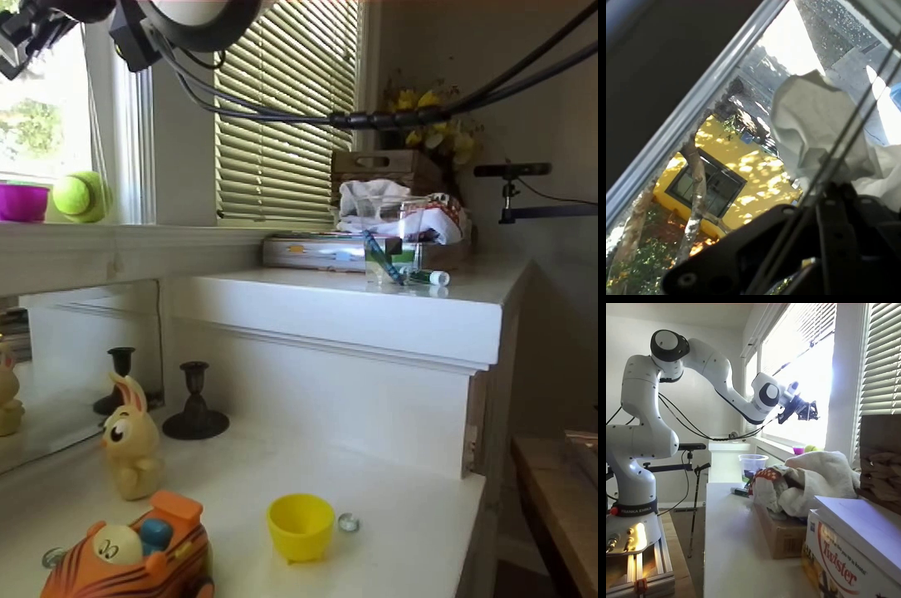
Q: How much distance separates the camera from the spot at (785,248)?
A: Around 12.0 centimetres
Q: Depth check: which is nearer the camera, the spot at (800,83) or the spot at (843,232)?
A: The spot at (843,232)
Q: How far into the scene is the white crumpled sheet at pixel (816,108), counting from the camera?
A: Around 14.6 centimetres
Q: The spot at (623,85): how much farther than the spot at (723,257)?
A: Around 5.2 centimetres
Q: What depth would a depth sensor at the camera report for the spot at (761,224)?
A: Around 11.2 centimetres
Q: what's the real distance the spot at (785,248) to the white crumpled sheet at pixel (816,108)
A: Around 6.8 centimetres
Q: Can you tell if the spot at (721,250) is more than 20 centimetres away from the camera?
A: No
